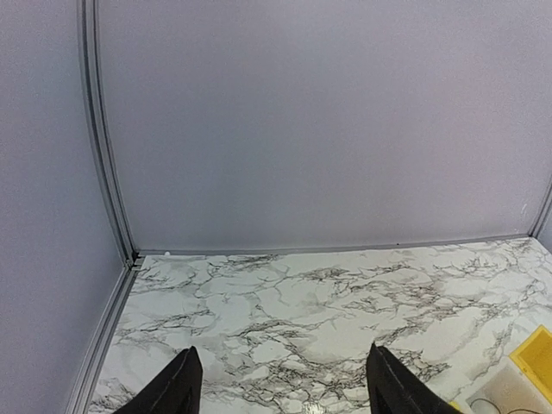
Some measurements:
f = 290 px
Say the depth of the surface at (254, 175). Answer in centimetres. Round it. Answer in JSON.
Answer:
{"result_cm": 56}
Say the depth of the surface at (385, 208). Answer in centimetres. Round it. Answer in JSON.
Answer:
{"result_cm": 62}
Say the depth of the surface at (224, 179). Answer in centimetres. Round it. Answer in JSON.
Answer:
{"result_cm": 56}
Say the depth of the surface at (427, 10). Answer in centimetres. Round it. Answer in JSON.
Answer:
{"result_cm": 41}
Say the depth of the surface at (403, 213). Answer in centimetres. Round it. Answer in JSON.
Answer:
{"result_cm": 63}
